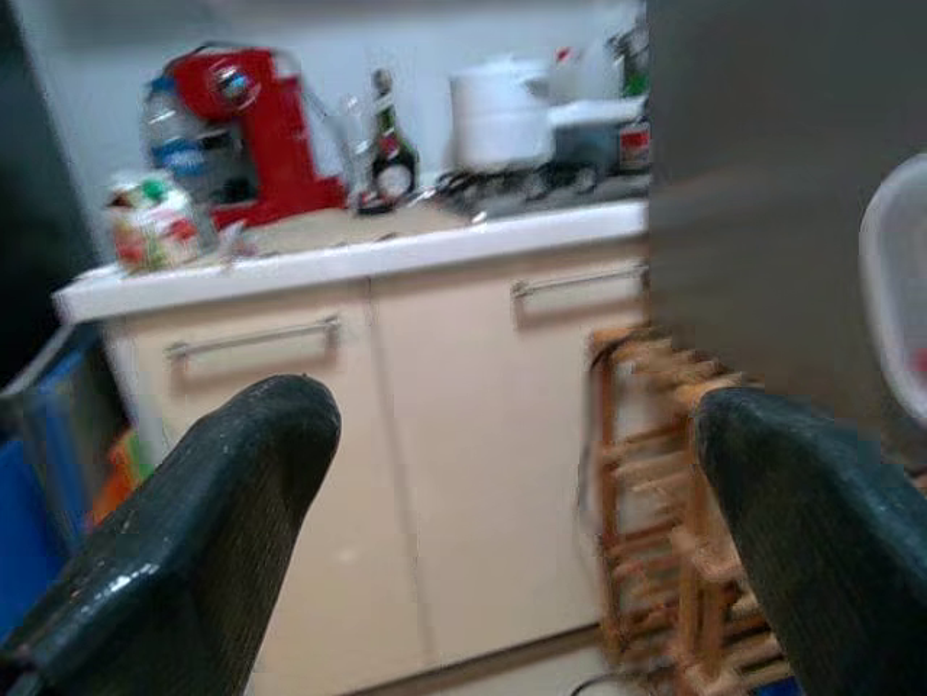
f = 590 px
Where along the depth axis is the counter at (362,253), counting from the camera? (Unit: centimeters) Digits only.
69.1
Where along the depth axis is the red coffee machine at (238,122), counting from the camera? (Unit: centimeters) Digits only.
89.0
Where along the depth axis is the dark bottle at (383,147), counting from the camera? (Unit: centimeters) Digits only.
103.0
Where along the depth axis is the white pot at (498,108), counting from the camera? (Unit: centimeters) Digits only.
94.6
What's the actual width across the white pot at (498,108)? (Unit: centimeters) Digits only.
15.9
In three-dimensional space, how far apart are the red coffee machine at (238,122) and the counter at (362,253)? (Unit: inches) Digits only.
14.9
